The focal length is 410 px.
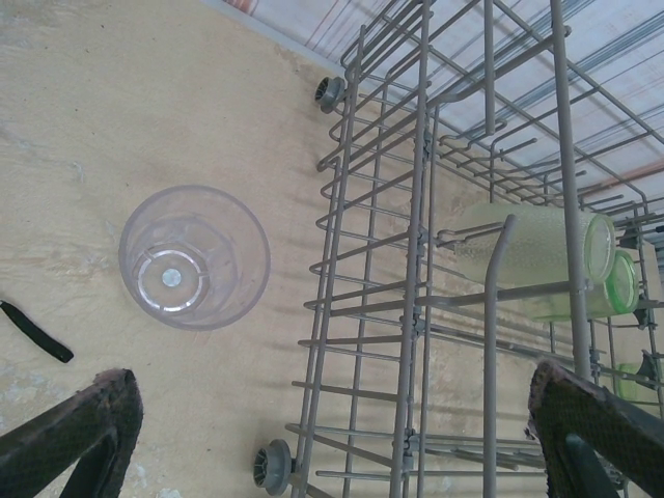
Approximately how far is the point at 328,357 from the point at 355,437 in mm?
72

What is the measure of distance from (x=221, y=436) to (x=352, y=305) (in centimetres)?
15.5

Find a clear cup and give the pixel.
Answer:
(192, 256)

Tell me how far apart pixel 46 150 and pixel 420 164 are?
254 millimetres

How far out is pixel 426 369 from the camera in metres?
0.375

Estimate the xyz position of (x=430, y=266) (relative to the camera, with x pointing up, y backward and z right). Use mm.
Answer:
(-20, -420, 106)

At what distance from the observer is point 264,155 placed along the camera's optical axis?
0.369m

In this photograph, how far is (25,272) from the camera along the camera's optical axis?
25.6 centimetres

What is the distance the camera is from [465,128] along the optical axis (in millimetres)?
552

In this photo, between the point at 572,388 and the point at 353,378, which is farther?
the point at 353,378

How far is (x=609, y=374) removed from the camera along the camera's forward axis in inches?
20.58

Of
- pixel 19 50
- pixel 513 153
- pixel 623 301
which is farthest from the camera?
pixel 513 153

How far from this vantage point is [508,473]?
433mm

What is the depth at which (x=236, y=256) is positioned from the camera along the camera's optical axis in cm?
33.2

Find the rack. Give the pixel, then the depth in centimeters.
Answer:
[420, 208], 22.5 centimeters

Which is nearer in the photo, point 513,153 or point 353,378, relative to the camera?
point 353,378

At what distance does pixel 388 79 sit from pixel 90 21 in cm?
27.8

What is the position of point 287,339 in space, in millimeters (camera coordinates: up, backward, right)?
(-78, -340, -33)

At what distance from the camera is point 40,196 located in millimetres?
270
